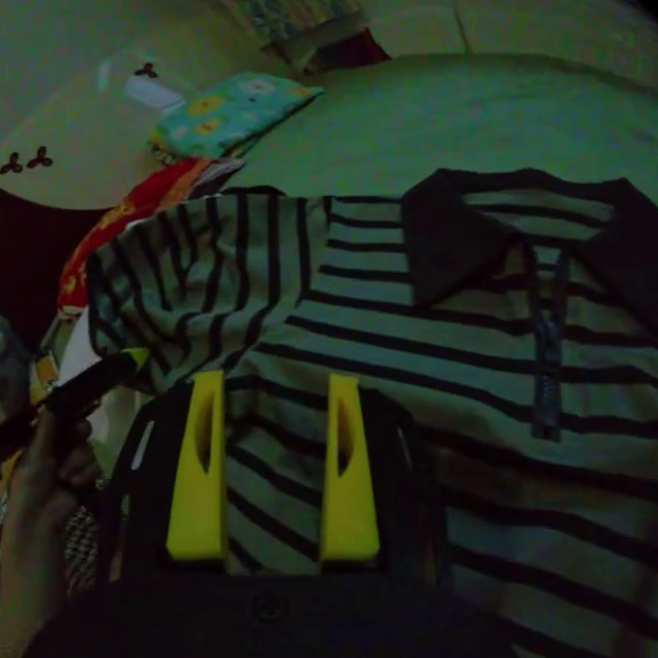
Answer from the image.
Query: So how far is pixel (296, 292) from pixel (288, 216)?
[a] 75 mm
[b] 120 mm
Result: b
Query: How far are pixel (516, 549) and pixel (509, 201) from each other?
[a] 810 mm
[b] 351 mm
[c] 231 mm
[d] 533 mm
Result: b
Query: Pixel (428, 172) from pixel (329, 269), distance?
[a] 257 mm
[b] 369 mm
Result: a
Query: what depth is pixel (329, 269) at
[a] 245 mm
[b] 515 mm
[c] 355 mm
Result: c
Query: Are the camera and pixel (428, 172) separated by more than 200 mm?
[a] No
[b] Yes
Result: b
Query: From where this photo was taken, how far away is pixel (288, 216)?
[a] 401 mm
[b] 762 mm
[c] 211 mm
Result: a
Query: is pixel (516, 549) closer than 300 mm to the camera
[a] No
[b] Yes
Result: b
